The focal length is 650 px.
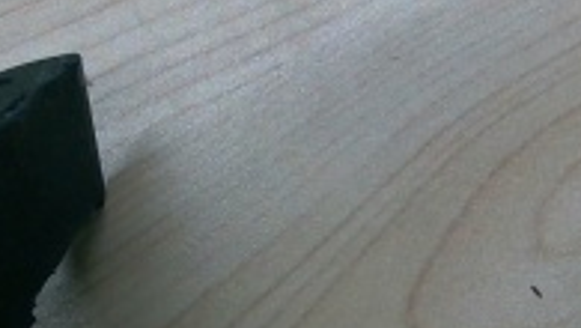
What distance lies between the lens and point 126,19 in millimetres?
106

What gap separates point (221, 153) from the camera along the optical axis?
0.098 metres

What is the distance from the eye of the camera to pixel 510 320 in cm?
8.7

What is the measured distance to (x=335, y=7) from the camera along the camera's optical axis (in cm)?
10.4

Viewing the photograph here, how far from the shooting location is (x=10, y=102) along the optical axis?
2.85 inches

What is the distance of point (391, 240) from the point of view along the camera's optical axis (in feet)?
0.302

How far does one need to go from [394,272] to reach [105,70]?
0.054m

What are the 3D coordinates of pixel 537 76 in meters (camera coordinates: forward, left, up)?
(0.097, -0.039, 0.014)

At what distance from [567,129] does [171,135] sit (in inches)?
2.36

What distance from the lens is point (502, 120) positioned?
0.313ft

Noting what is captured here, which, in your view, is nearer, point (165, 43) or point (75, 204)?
point (75, 204)

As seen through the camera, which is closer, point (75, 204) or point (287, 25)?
point (75, 204)

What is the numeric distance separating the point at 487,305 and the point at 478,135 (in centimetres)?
2.5

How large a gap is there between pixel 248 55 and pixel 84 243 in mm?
36

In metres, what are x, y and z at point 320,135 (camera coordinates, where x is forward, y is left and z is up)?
(0.097, -0.005, 0.004)

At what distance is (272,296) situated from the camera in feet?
0.300

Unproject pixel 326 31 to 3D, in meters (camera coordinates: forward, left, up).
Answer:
(0.102, -0.006, 0.021)

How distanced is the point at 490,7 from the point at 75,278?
7.4cm

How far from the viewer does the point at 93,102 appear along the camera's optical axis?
0.102 meters
